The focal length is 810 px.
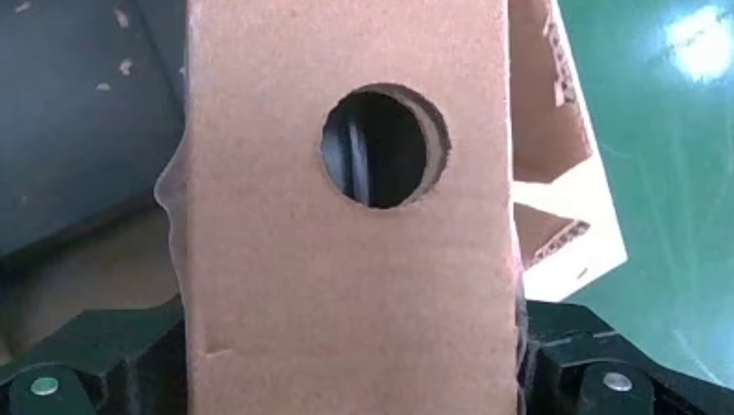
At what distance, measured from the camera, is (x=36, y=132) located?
0.53m

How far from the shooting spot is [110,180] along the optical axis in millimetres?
559

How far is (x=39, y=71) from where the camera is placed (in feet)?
1.74

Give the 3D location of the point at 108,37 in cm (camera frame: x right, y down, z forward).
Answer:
(-17.7, -11.6, 54.3)

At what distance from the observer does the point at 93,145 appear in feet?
1.81

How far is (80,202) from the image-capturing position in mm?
551

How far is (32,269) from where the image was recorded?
1.815 feet

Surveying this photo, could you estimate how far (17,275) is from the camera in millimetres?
545

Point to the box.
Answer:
(347, 260)

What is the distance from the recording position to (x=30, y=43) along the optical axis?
20.64 inches
